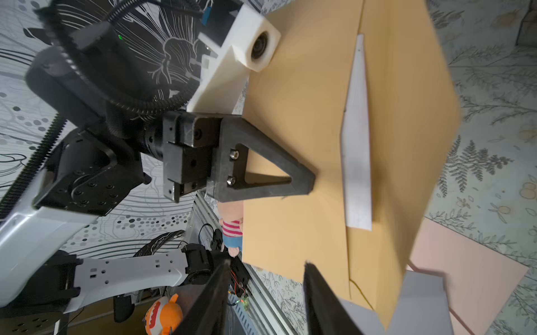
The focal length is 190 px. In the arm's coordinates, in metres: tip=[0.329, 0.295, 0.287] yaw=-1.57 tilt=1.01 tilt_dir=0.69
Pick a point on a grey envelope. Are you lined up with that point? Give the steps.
Grey envelope: pixel (418, 307)
Spot straight below the gripper: (331, 256)
Gap right in the picture ≈ 0.014 m
Gap up in the picture ≈ -0.079 m
Picture right, in the arm's axes = (cos(yaw), sin(yaw)) = (cos(-1.57), sin(-1.57)) = (0.001, -1.000)
Picture up, in the arm's axes = (-sin(yaw), cos(yaw)) = (1.000, 0.001)
Move = gap right * picture right + gap up * picture up = 0.014 * (0.001, -1.000) + (-0.079) * (1.000, 0.001) = (-0.079, -0.014) m
Goal = tip + move = (0.329, 0.295) + (-0.079, -0.014) = (0.250, 0.281) m
Distance to move = sqrt((-0.079)^2 + (-0.014)^2) = 0.080 m
Lined up (within 0.02 m)? 0.080 >= 0.02, so no
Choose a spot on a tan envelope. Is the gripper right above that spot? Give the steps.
Tan envelope: pixel (294, 87)
Spot straight below the gripper: (331, 256)
Gap right in the picture ≈ 0.000 m
Gap up in the picture ≈ 0.116 m
Picture right, in the arm's axes = (cos(yaw), sin(yaw)) = (cos(-1.57), sin(-1.57)) = (0.001, -1.000)
Picture up, in the arm's axes = (-sin(yaw), cos(yaw)) = (1.000, 0.001)
Move = gap right * picture right + gap up * picture up = 0.000 * (0.001, -1.000) + 0.116 * (1.000, 0.001) = (0.116, 0.000) m
Goal = tip + move = (0.329, 0.295) + (0.116, 0.000) = (0.445, 0.295) m
Distance to move = sqrt(0.116^2 + 0.000^2) = 0.116 m
Lined up (within 0.02 m)? 0.116 >= 0.02, so no
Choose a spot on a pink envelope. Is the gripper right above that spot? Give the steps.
Pink envelope: pixel (465, 261)
Spot straight below the gripper: (331, 256)
Gap right in the picture ≈ 0.068 m
Gap up in the picture ≈ -0.019 m
Picture right, in the arm's axes = (cos(yaw), sin(yaw)) = (cos(-1.57), sin(-1.57)) = (0.001, -1.000)
Picture up, in the arm's axes = (-sin(yaw), cos(yaw)) = (1.000, 0.001)
Move = gap right * picture right + gap up * picture up = 0.068 * (0.001, -1.000) + (-0.019) * (1.000, 0.001) = (-0.019, -0.068) m
Goal = tip + move = (0.329, 0.295) + (-0.019, -0.068) = (0.310, 0.227) m
Distance to move = sqrt((-0.019)^2 + (-0.068)^2) = 0.071 m
Lined up (within 0.02 m)? 0.071 >= 0.02, so no
